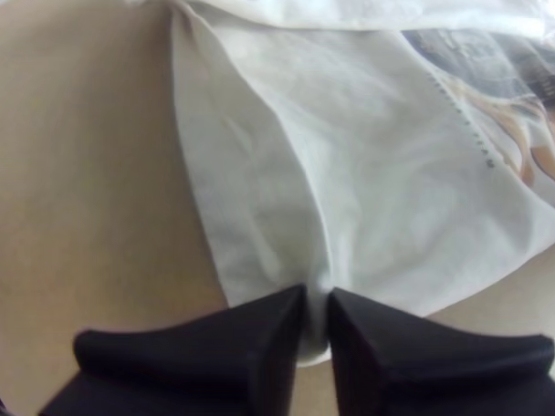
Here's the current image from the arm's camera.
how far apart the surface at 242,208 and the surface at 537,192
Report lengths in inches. ~6.7 inches
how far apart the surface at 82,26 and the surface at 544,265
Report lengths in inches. ~15.1 inches
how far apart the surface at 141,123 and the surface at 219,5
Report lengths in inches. ~3.4 inches
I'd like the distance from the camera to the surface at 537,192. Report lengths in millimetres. ~143 millimetres
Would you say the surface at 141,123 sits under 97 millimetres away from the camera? nope
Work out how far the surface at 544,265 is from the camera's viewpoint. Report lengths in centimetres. ~14.4 centimetres
